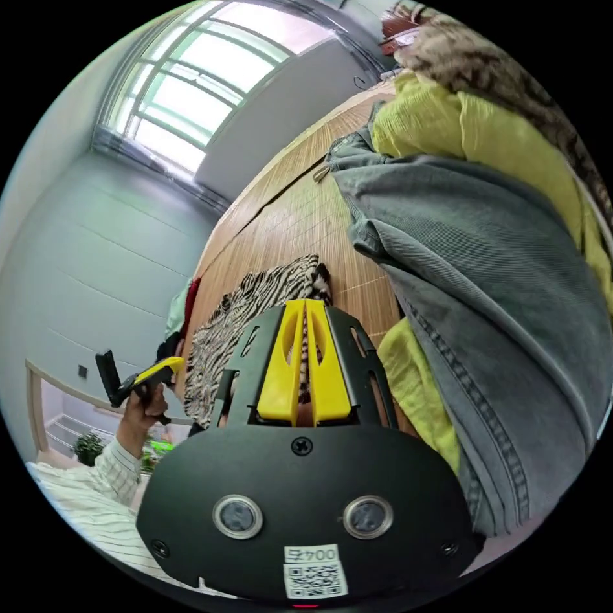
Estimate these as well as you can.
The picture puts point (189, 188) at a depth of 150.4 centimeters.
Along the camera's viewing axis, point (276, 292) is 30.0 centimeters out.
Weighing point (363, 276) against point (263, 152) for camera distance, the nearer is point (363, 276).
